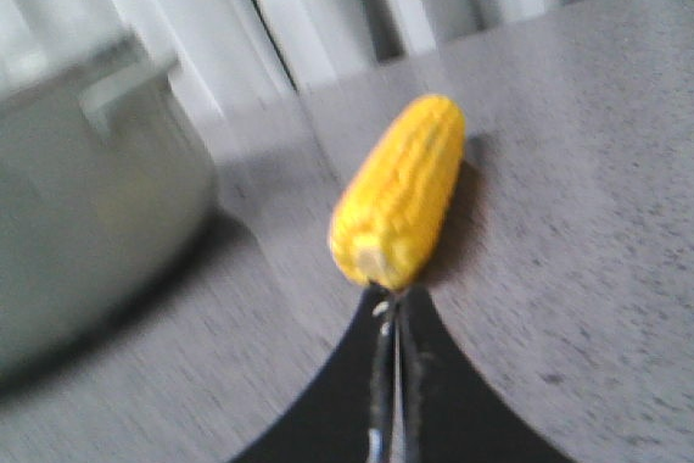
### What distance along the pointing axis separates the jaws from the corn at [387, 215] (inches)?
roughly 5.6 inches

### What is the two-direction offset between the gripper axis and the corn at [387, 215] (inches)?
left by 0.1 inches / down by 1.7 inches

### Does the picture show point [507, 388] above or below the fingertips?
below

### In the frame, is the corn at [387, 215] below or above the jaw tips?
above

